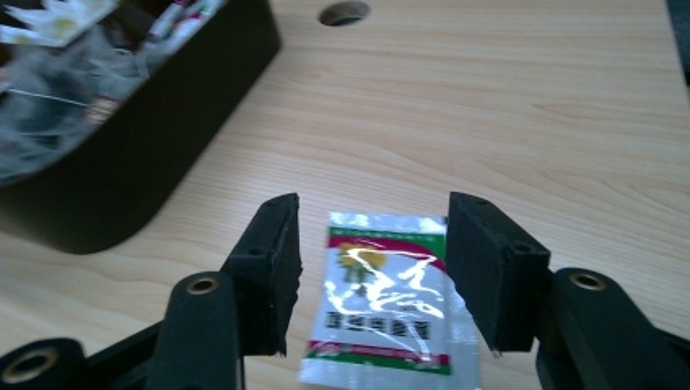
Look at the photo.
Of the packet located at (383, 311) and the point at (451, 155), the lower depth value goes to the packet located at (383, 311).
From the viewpoint of this photo, the point at (454, 31) is 286 mm away.
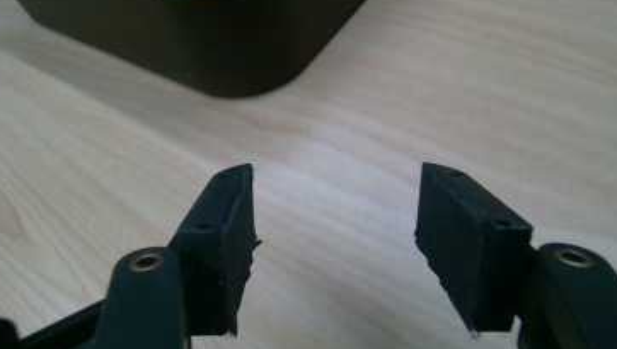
Of the point at (370, 259) and the dark brown box located at (227, 48), the lower depth value goes to the point at (370, 259).
From the viewpoint of this photo, the point at (29, 165) is 195 mm away.
